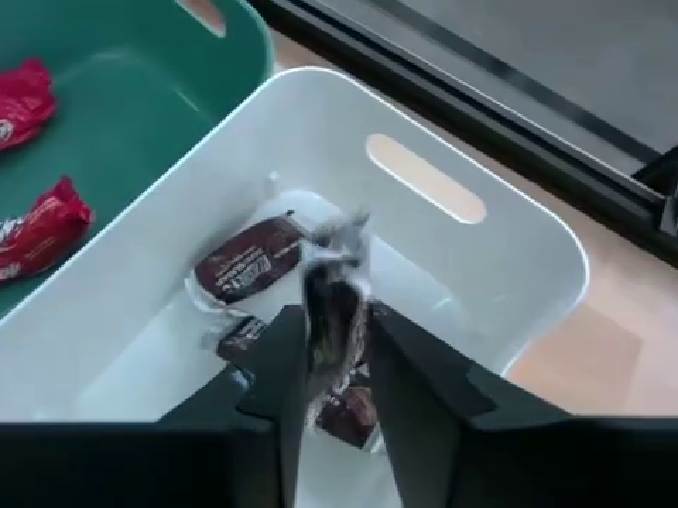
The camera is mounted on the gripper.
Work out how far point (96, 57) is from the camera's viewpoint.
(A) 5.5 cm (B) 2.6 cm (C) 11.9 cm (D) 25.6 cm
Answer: D
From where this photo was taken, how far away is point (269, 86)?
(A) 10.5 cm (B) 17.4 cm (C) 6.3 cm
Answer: B
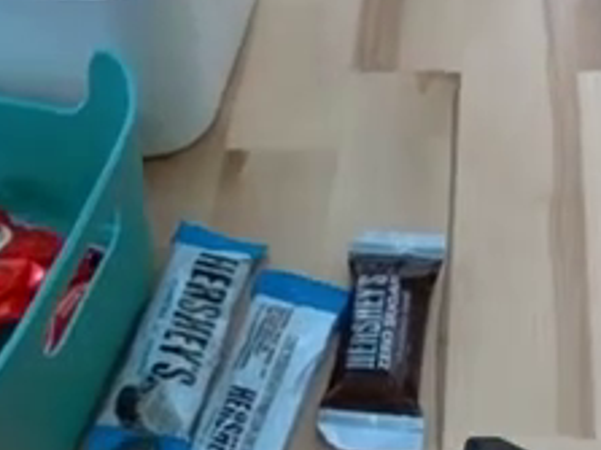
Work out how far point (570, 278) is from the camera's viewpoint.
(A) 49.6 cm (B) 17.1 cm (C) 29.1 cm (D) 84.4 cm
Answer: C
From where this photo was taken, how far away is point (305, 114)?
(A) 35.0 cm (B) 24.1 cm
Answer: A
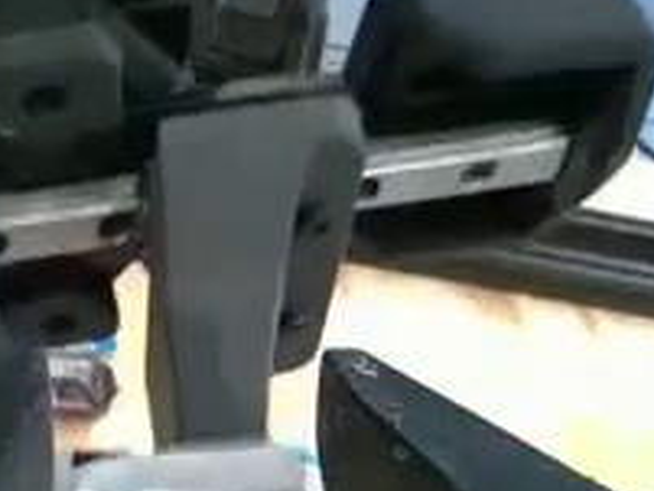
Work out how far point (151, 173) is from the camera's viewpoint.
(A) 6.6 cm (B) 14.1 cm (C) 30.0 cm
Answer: B
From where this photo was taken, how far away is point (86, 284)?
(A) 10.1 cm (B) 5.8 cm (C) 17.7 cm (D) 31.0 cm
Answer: C
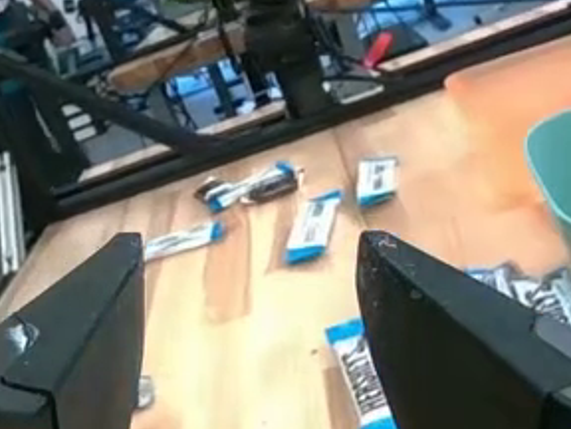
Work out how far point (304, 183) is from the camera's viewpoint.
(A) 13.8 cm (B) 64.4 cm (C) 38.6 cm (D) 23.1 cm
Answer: B
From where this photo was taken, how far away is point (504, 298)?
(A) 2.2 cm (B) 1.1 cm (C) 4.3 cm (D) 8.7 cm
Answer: D
